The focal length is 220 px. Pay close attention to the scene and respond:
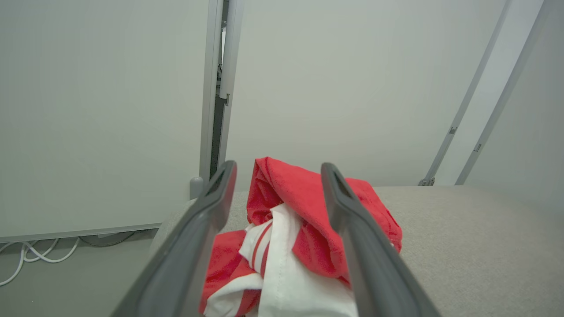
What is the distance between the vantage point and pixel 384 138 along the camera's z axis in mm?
882

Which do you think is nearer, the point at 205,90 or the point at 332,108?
the point at 205,90

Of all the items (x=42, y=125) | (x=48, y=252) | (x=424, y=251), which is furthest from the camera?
(x=48, y=252)

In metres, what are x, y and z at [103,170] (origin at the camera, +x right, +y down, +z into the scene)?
(-0.454, 0.035, 0.547)

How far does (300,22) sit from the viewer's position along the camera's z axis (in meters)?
0.567

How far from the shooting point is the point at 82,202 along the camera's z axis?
55.9cm

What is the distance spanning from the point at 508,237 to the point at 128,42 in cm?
90.0

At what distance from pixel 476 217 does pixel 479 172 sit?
69.9 cm

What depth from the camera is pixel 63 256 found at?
1.932 ft

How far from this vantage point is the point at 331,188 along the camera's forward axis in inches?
3.50

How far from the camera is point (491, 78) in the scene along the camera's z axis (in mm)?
897

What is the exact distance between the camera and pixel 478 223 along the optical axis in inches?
17.63

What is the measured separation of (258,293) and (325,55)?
63.4 cm

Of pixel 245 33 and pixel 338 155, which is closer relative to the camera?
pixel 245 33

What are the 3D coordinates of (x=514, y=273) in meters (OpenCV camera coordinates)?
(0.380, 0.188, 0.320)

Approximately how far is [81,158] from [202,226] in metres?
0.639

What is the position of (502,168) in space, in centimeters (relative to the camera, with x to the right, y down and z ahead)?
(94.4, 4.9, 86.6)

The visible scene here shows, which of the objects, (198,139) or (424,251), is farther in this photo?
(198,139)

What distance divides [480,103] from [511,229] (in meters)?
0.759

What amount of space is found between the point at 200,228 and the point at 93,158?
2.070ft

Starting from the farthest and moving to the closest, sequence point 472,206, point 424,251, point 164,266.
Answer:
point 472,206 > point 424,251 > point 164,266

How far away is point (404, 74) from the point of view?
0.769 m

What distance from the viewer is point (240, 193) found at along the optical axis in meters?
0.440
